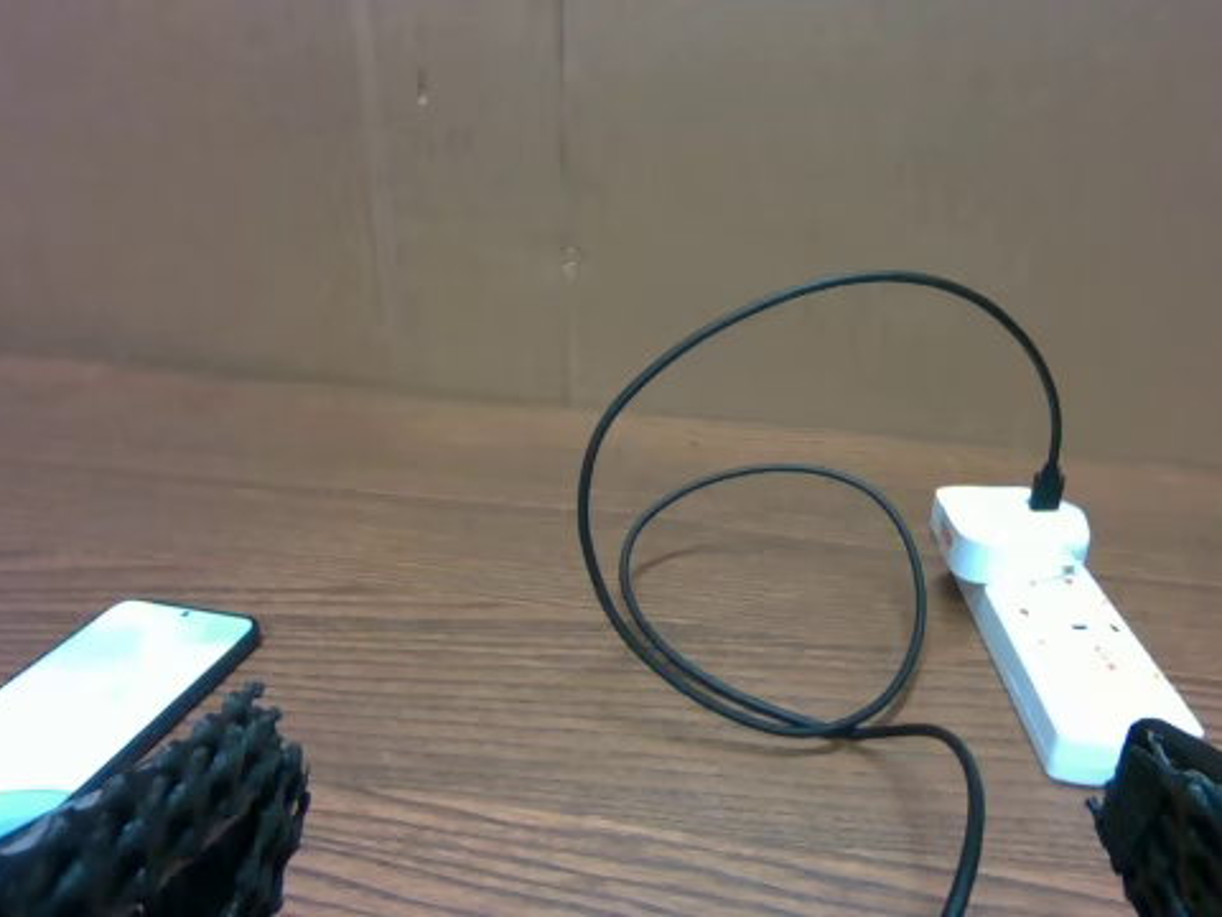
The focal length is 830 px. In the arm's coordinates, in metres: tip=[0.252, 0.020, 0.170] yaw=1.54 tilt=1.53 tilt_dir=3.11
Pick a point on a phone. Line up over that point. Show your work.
Phone: at (80, 714)
Where the gripper would land: below the image
Offset right in the image ≈ -0.242 m
Offset up in the image ≈ 0.172 m
Image right, in the arm's axes = (cos(yaw), sin(yaw)) = (cos(1.54), sin(1.54)) = (0.031, 1.000)
Image up, in the arm's axes = (-sin(yaw), cos(yaw)) = (-1.000, 0.031)
Move = offset right × image right + offset up × image up = -0.242 × (0.031, 1.000) + 0.172 × (-1.000, 0.031) = (-0.180, -0.237) m
Target = tip + move = (0.252, 0.020) + (-0.180, -0.237) = (0.072, -0.217) m
Length of the move = √((-0.180)² + (-0.237)²) = 0.298 m
Already lined up (within 0.02 m)? 0.298 ≥ 0.02, so no
